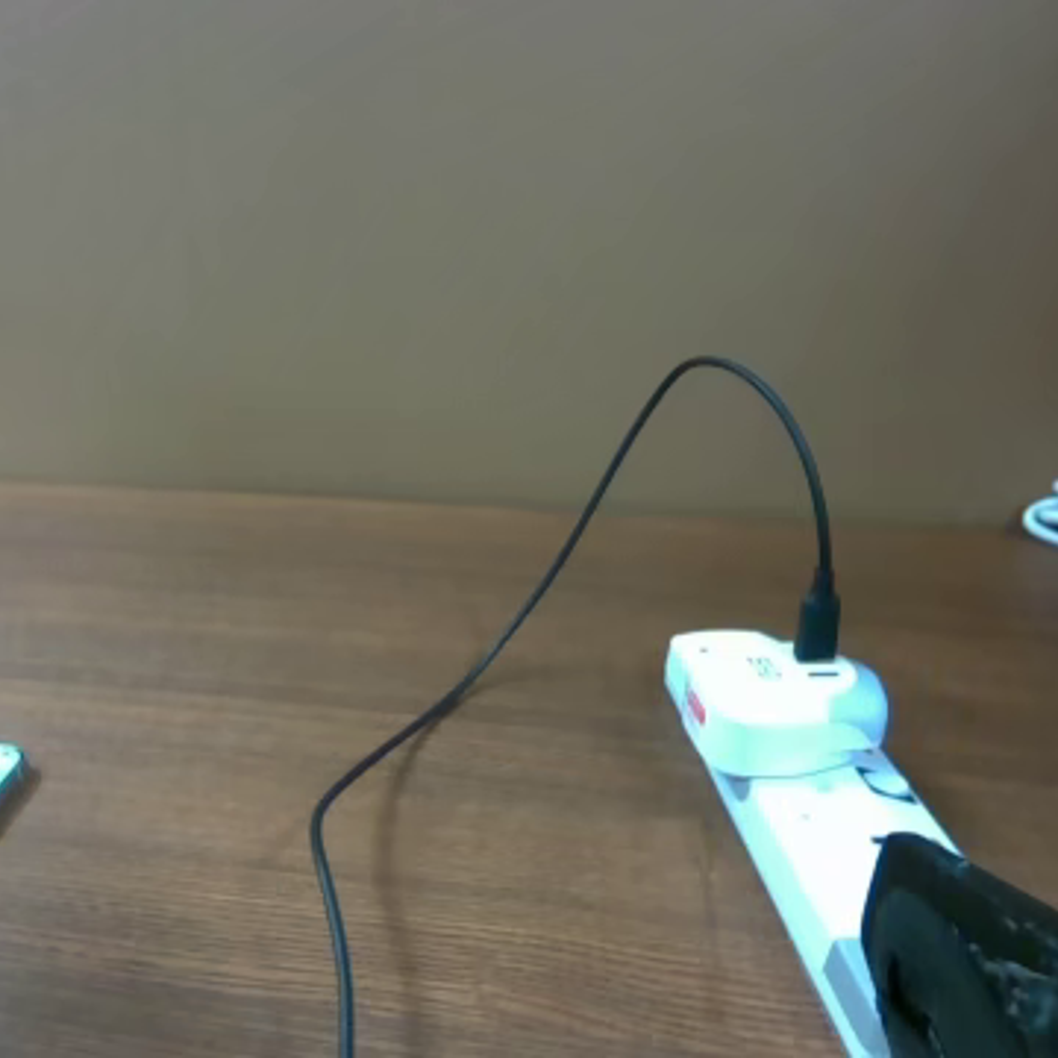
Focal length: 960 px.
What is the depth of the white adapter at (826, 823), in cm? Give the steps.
True size ~ 6.5 cm
Edge pixels: (754, 859), (907, 783)
Apparent size = sqrt((907 - 754)**2 + (859 - 783)**2) = 171 px
Depth = focal length * true size / apparent size = 960 * 6.5 / 171 = 36.5 cm
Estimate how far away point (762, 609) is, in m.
0.521
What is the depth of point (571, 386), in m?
0.611
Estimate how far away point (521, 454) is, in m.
0.635
